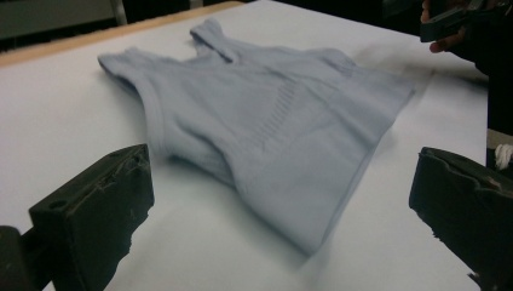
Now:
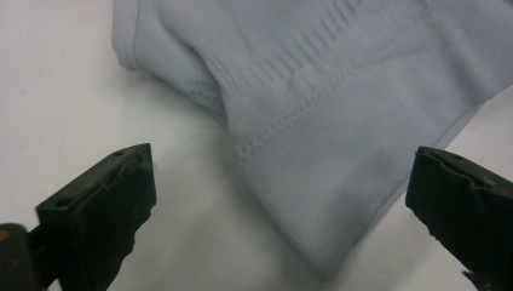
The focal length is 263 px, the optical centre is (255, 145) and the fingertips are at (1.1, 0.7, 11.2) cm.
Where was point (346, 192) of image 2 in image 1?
[311, 204]
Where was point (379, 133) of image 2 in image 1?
[321, 169]
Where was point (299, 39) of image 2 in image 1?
[262, 126]
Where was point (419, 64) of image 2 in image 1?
[331, 131]
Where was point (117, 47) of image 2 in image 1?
[153, 143]
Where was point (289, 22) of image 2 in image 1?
[254, 118]
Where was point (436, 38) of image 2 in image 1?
[336, 117]
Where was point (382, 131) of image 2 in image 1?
[322, 168]
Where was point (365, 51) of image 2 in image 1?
[301, 128]
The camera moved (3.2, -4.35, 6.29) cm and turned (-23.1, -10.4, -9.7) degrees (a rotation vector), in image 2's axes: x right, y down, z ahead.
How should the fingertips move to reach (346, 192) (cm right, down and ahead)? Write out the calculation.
Match in image 1: (311, 204)
Lens distortion: small
With the camera's turn undone = (311, 204) rotated by (23.1, 10.4, 9.7) degrees = (360, 110)
Shift in y = 110 - 192 = -82 px
Pixels from centre = 110 - 145 = -35 px
Depth = (focal length * move down - pixels from centre * move ahead) / shift = (263 * (-4.35) - (-35) * 6.29) / (-82) = (-1144.05 - (-220.15)) / (-82) = -923.9 / (-82) = 11.3 cm
Right of the camera = (x - centre x) * depth / focal length = (346 - 255) * 11.3 / 263 = 3.9 cm
Down from the camera = (y - centre y) * depth / focal length = (192 - 145) * 11.3 / 263 = 2.0 cm
From the fingertips = (right, down, depth) - fingertips = (3.9, 2.0, 11.3) - (1.1, 0.7, 11.2) = (2.8, 1.3, 0.1) cm
Would closing now pinch that exact spot? maybe
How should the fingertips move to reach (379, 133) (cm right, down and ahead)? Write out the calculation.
Match in image 1: (321, 169)
Lens distortion: small
With the camera's turn undone = (321, 169) rotated by (23.1, 10.4, 9.7) degrees = (383, 75)
Shift in y = 75 - 133 = -58 px
Pixels from centre = 75 - 145 = -70 px
Depth = (focal length * move down - pixels from centre * move ahead) / shift = (263 * (-4.35) - (-70) * 6.29) / (-58) = (-1144.05 - (-440.3)) / (-58) = -703.75 / (-58) = 12.1 cm
Right of the camera = (x - centre x) * depth / focal length = (379 - 255) * 12.1 / 263 = 5.7 cm
Down from the camera = (y - centre y) * depth / focal length = (133 - 145) * 12.1 / 263 = -0.6 cm
From the fingertips = (right, down, depth) - fingertips = (5.7, -0.6, 12.1) - (1.1, 0.7, 11.2) = (4.6, -1.3, 0.9) cm
Would closing now pinch that exact spot? maybe
